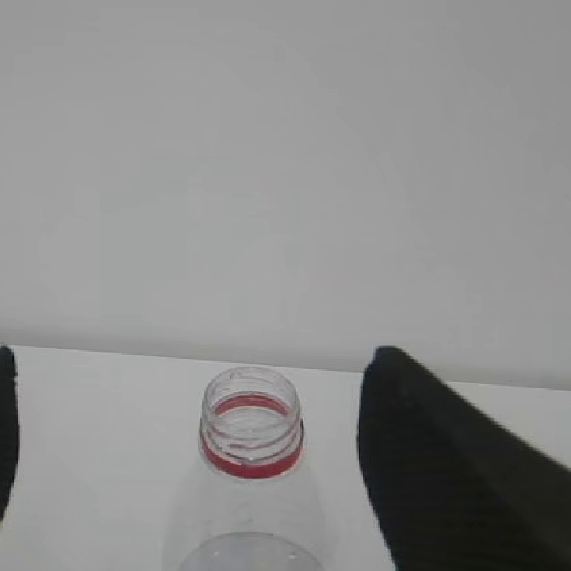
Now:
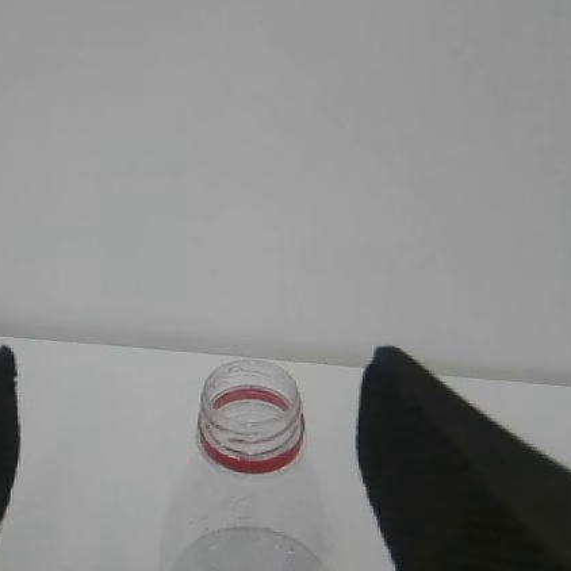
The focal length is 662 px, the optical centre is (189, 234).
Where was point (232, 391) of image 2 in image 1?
[232, 398]
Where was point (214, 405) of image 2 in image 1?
[215, 411]
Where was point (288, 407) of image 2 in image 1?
[288, 413]
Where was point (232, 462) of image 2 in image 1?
[232, 467]
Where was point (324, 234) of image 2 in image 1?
[321, 240]
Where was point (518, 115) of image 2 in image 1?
[512, 121]
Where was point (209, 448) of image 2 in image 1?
[210, 454]
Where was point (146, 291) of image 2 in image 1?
[145, 298]
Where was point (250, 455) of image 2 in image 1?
[251, 460]
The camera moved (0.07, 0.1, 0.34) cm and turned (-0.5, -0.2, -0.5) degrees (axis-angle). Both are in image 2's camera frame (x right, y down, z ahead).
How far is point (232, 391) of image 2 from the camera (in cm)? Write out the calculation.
In image 1: (232, 398)
Lens distortion: small
Without the rotation = (232, 398) rotated by (0.5, 0.2, 0.5) degrees = (233, 392)
Shift in x = 233 - 232 = 1 px, too small to triangulate
Depth: about 19.3 cm
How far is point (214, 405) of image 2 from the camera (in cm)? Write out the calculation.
In image 1: (215, 411)
Lens distortion: small
Without the rotation = (215, 411) rotated by (0.5, 0.2, 0.5) degrees = (216, 405)
Shift in x = 216 - 214 = 2 px, too small to triangulate
Depth: about 18.8 cm
